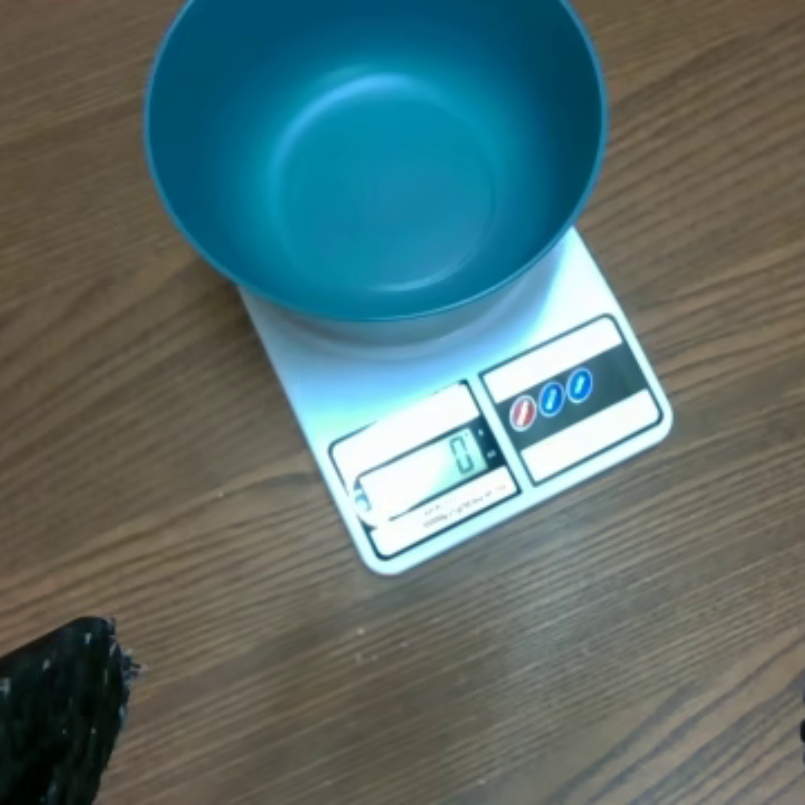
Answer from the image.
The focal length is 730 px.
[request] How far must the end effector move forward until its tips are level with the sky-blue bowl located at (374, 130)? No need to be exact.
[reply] That'd be 28 cm.
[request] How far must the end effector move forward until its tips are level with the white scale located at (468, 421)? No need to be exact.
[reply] That'd be 21 cm.
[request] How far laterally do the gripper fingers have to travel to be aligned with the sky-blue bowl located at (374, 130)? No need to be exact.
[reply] Roughly 5 cm to the left.
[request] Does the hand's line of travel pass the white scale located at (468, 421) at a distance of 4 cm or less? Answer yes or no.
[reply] no
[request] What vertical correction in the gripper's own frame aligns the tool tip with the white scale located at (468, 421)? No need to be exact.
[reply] The gripper should go 7 cm down.
